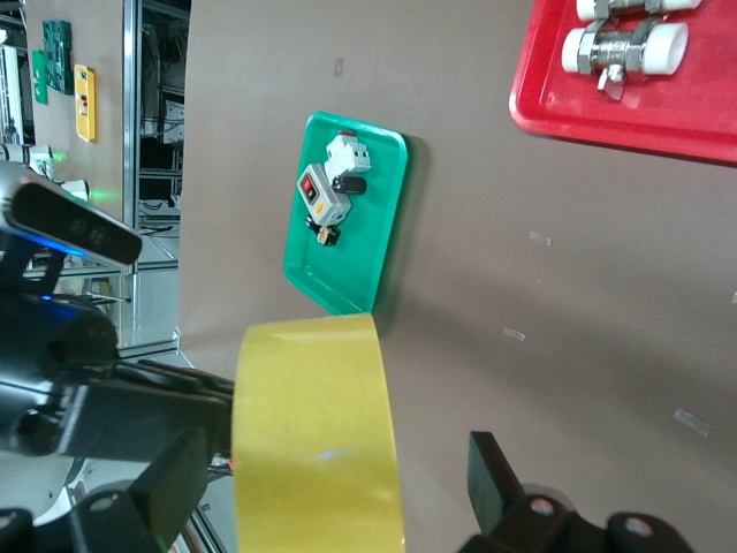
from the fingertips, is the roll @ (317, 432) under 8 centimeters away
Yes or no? Yes.
